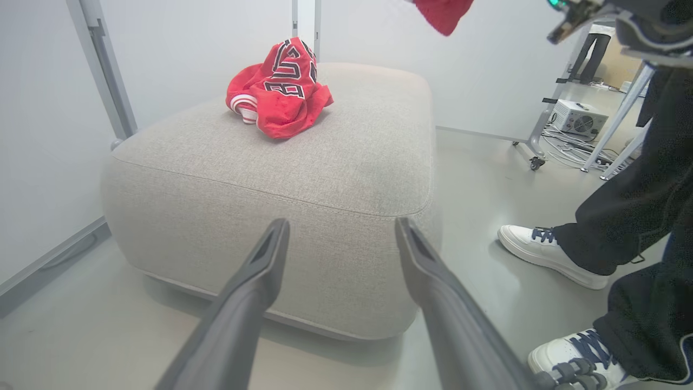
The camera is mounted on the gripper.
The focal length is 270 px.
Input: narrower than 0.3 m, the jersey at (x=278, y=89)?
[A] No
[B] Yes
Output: [B] Yes
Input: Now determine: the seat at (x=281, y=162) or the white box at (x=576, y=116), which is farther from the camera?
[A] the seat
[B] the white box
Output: [B] the white box
